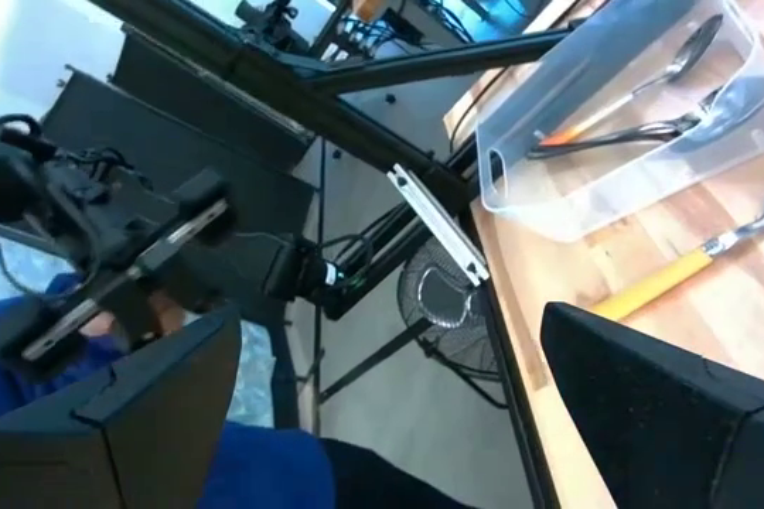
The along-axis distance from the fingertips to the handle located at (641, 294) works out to 19.5 cm.
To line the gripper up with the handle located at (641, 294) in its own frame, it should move 18.8 cm right and 8.6 cm down.
